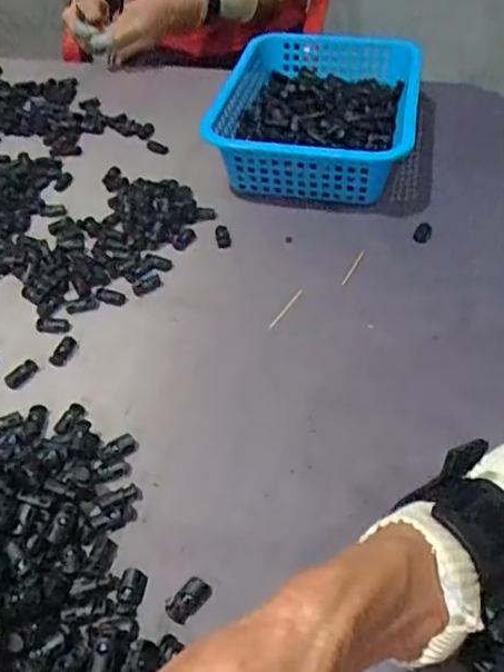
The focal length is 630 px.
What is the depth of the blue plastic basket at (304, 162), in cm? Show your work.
Edge pixels: (199, 123), (417, 123)
Physical span: about 25.6 cm
Apparent span = 417 - 199 = 218 px
Depth = focal length * physical span / apparent span = 630 * 25.6 / 218 = 74.0 cm
